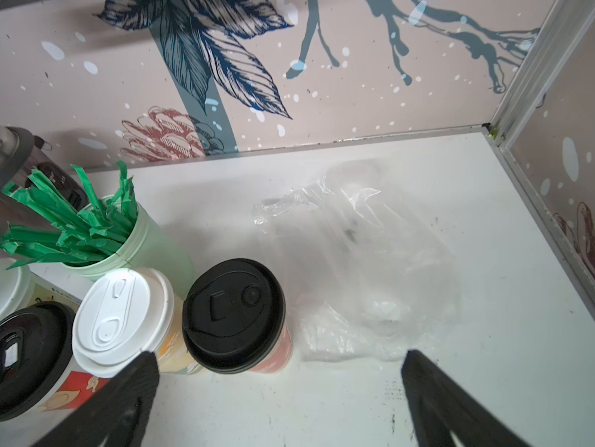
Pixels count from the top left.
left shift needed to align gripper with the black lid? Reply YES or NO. YES
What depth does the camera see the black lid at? approximately 20.0 cm
